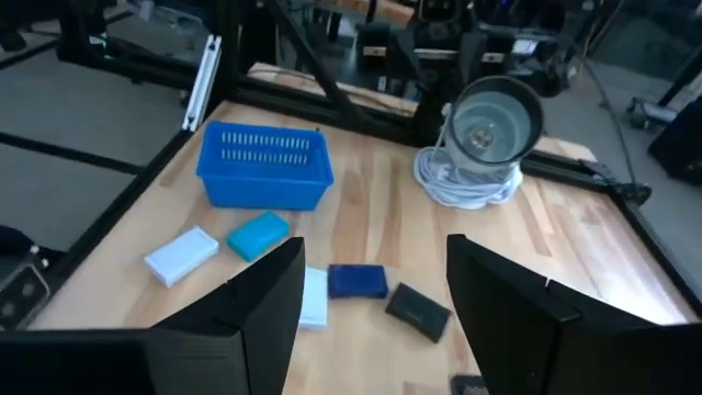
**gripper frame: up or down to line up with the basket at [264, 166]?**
Down.

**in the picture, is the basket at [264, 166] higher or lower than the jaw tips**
Higher.

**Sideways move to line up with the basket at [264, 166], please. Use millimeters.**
Left by 132 mm.

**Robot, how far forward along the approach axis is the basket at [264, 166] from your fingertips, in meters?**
0.392 m.

